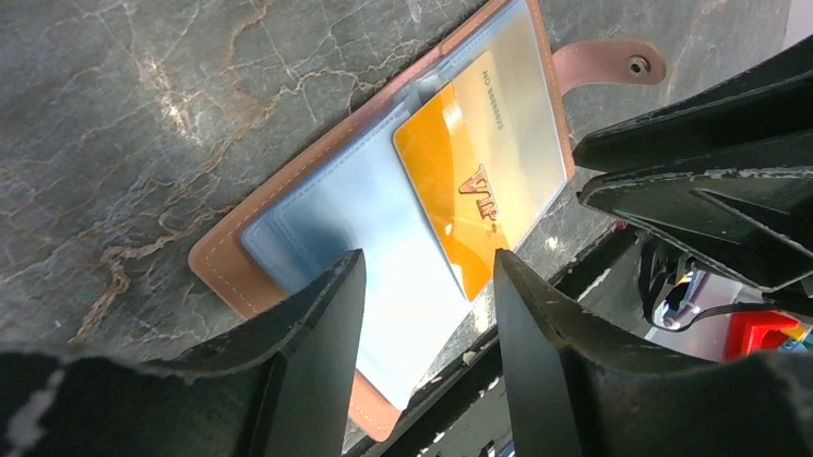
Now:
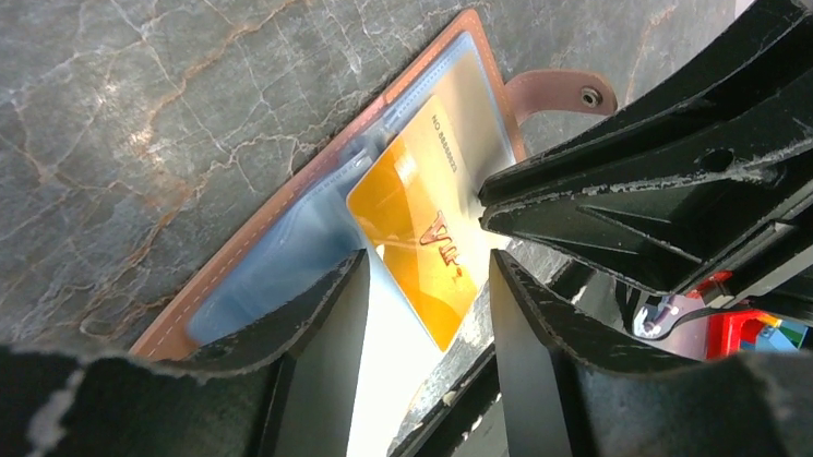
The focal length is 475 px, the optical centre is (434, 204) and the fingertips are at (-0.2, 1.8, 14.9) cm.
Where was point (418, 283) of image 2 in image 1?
[453, 230]
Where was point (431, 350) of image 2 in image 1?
[459, 298]
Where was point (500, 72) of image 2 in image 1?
[548, 41]
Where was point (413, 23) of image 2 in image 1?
out of view
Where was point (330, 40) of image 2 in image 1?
out of view
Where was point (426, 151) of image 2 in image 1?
[474, 103]
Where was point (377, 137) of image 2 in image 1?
[429, 84]
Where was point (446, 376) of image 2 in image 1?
[469, 332]
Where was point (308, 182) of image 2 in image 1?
[366, 119]
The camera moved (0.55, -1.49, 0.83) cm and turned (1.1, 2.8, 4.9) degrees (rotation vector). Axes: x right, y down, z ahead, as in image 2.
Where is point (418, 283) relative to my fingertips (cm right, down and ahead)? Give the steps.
In image 1: (453, 230)
Lens distortion: small
Corrected for the turn = (453, 230) rotated by (-1.1, -2.8, -4.9) degrees = (432, 238)
Disparity in y = 238 − 283 = -45 px
Pixels from centre = 238 − 204 = 34 px
Depth = (focal length × move down − pixels from centre × move ahead) ÷ disparity = (475 × (-1.49) − 34 × 0.83) ÷ (-45) = (-707.75 − 28.22) ÷ (-45) = -735.97 ÷ (-45) = 16.4 cm
Right of the camera = (x − centre x) × depth ÷ focal length = (418 − 434) × 16.4 ÷ 475 = -0.6 cm
Down from the camera = (y − centre y) × depth ÷ focal length = (283 − 204) × 16.4 ÷ 475 = 2.7 cm
Offset = (right, down, depth) − fingertips = (-0.6, 2.7, 16.4) − (-0.2, 1.8, 14.9) = (-0.4, 0.9, 1.5) cm
Between the fingers? maybe
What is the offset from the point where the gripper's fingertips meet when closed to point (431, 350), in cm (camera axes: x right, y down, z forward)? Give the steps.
In image 1: (459, 298)
Lens distortion: small
Corrected for the turn = (459, 298) rotated by (-1.1, -2.8, -4.9) degrees = (444, 306)
Disparity in y = 306 − 350 = -44 px
Pixels from centre = 306 − 204 = 102 px
Depth = (focal length × move down − pixels from centre × move ahead) ÷ disparity = (475 × (-1.49) − 102 × 0.83) ÷ (-44) = (-707.75 − 84.66) ÷ (-44) = -792.41 ÷ (-44) = 18.0 cm
Right of the camera = (x − centre x) × depth ÷ focal length = (431 − 434) × 18.0 ÷ 475 = -0.1 cm
Down from the camera = (y − centre y) × depth ÷ focal length = (350 − 204) × 18.0 ÷ 475 = 5.5 cm
Offset = (right, down, depth) − fingertips = (-0.1, 5.5, 18.0) − (-0.2, 1.8, 14.9) = (0.1, 3.7, 3.1) cm
Between the fingers? no
